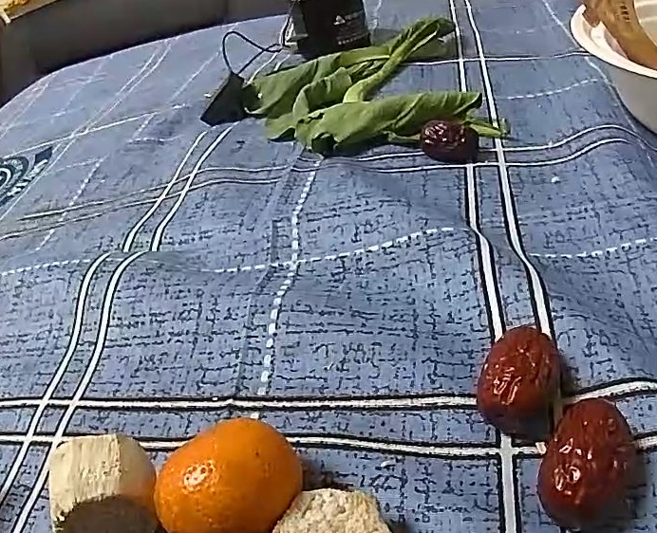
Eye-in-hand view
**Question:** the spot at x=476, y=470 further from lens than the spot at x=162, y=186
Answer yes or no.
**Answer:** no

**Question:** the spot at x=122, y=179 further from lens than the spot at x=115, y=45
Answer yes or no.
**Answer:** no

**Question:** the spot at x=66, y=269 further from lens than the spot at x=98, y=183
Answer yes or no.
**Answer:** no

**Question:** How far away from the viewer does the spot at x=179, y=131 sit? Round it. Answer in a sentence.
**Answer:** The spot at x=179, y=131 sits 0.37 m from the camera.

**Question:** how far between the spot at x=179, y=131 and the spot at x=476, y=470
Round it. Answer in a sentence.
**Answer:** The vector from the spot at x=179, y=131 to the spot at x=476, y=470 has a length of 0.31 m.

